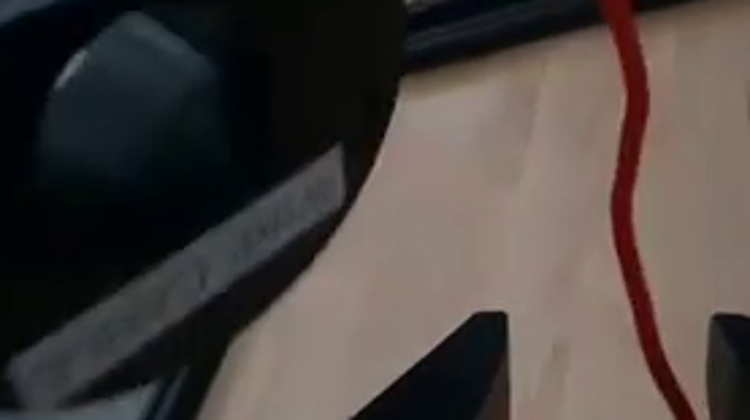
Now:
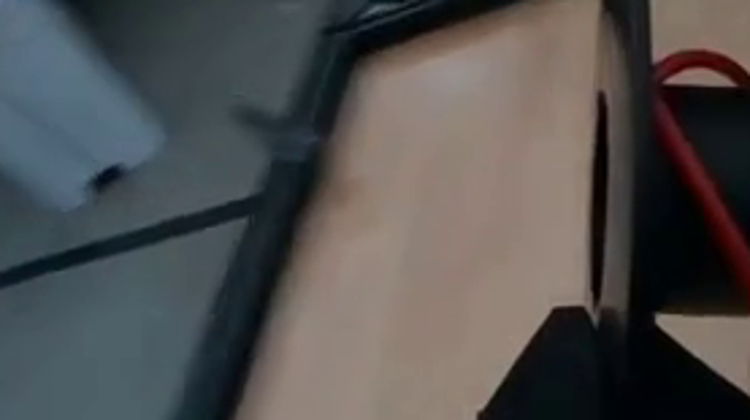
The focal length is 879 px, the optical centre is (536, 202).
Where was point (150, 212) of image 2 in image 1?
hidden
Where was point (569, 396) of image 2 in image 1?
on the gripper
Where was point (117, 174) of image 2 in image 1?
hidden
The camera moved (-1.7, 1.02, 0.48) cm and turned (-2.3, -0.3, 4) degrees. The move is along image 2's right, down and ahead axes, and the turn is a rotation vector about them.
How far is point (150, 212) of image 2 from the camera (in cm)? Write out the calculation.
Same point in image 1: hidden, so can't triangulate
Depth by eye ≈ 229.6 cm
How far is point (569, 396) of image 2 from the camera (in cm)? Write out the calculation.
Same point in image 1: it moves with the camera, so can't triangulate
Depth by eye ≈ 8.0 cm
